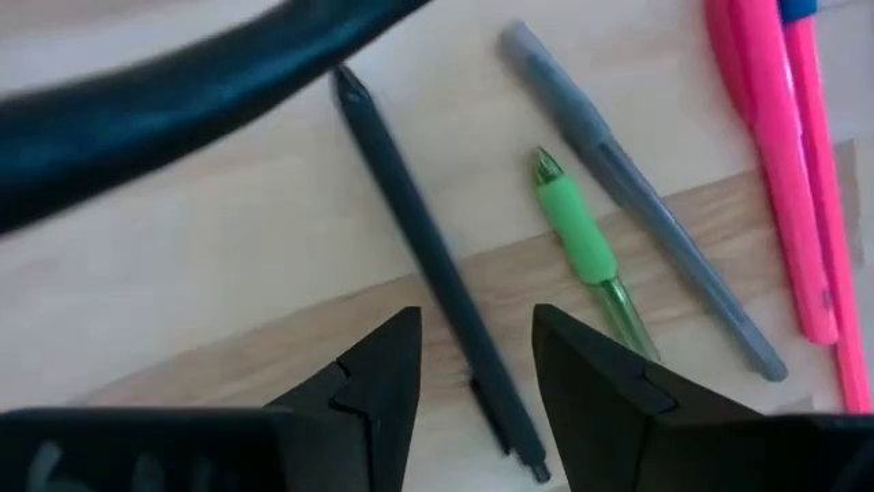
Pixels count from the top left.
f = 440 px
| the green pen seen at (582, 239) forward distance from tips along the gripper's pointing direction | 31 millimetres |
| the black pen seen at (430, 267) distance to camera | 134 millimetres |
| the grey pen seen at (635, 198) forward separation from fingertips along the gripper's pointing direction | 42 millimetres |
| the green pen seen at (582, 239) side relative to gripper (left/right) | right |
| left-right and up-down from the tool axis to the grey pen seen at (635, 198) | 52 millimetres right, 23 millimetres up |
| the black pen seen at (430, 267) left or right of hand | left |
